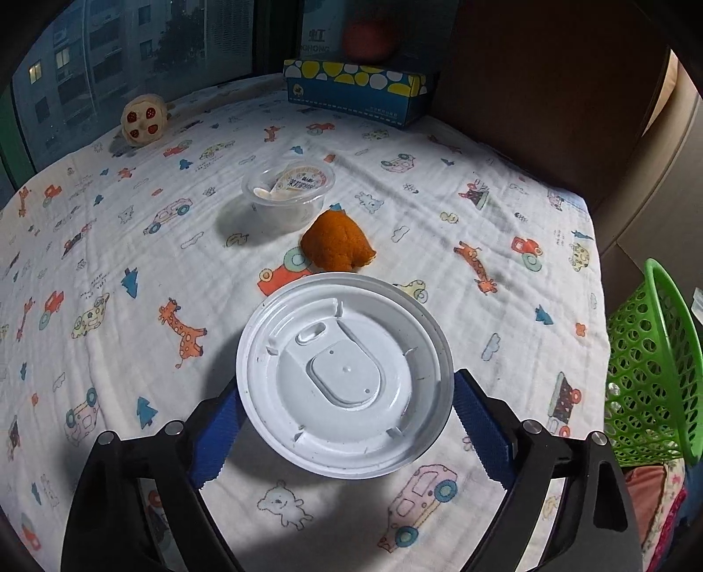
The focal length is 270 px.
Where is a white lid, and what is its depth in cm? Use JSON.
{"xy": [345, 378], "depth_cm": 11.4}
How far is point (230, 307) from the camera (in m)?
0.15
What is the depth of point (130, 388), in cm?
11.7
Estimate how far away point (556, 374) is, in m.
0.14
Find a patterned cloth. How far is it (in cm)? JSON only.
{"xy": [140, 261], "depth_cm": 16.6}
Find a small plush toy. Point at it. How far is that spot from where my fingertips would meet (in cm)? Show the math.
Where the fingertips would meet: pixel (350, 370), depth ~ 13.1 cm
Small plush toy: pixel (338, 247), depth ~ 16.7 cm
Forward = object depth - fingertip depth = 16.7 - 13.1 = 3.6 cm
Right of the fingertips ~ -0.8 cm
Down from the fingertips ~ -6.8 cm
Straight-line distance = sqrt(forward**2 + right**2 + down**2) = sqrt(3.6**2 + (-0.8)**2 + (-6.8)**2) = 7.7 cm
